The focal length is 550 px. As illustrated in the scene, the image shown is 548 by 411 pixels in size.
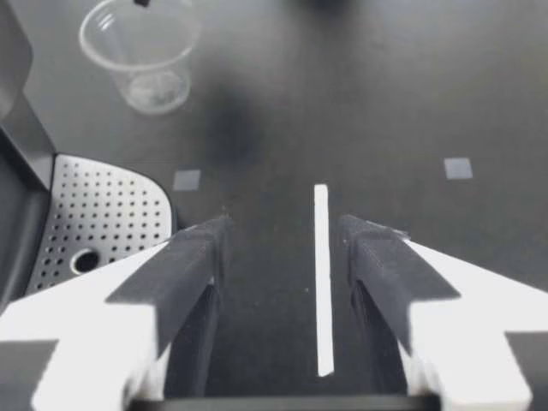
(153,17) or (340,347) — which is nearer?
(340,347)

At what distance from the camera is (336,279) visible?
37.1 centimetres

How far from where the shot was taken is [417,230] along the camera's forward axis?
1.266 ft

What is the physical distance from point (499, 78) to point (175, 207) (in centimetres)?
28.5

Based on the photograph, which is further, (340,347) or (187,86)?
(187,86)

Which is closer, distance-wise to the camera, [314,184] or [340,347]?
[340,347]

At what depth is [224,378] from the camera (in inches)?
13.50

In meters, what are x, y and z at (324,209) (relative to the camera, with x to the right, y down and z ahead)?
(0.025, 0.005, 0.400)

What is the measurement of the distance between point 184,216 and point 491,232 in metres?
0.220

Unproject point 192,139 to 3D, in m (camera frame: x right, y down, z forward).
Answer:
(-0.080, -0.052, 0.444)

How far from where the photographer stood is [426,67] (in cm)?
46.5

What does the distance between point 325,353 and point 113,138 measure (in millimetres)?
247

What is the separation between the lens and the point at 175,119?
0.456 meters

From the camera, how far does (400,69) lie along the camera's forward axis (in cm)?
46.6

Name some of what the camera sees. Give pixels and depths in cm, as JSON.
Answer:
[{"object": "tray", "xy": [102, 218], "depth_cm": 38.1}]

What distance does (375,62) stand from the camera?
1.551 ft

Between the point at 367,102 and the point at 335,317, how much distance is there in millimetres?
186

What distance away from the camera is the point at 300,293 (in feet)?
1.208
